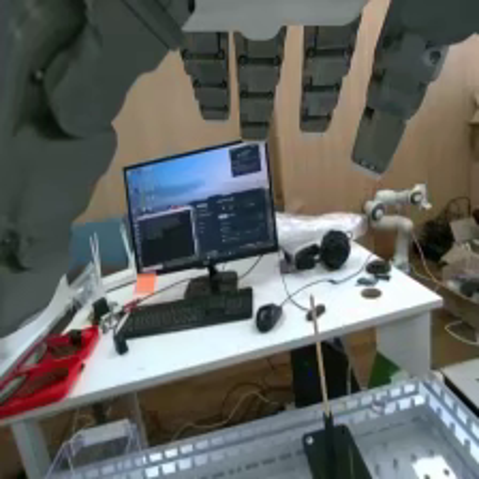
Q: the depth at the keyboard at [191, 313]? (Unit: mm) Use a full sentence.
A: The keyboard at [191, 313] sits 957 mm from the camera.
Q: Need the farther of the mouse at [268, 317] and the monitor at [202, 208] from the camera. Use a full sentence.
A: Of the mouse at [268, 317] and the monitor at [202, 208], the one farther from the camera is the monitor.
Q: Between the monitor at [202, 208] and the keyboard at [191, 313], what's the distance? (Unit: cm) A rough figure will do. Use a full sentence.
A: A straight line from the monitor at [202, 208] to the keyboard at [191, 313] would be 30 cm long.
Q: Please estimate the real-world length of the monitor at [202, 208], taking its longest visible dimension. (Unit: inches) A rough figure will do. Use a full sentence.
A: Tip to tip, the monitor at [202, 208] measures about 21 in.
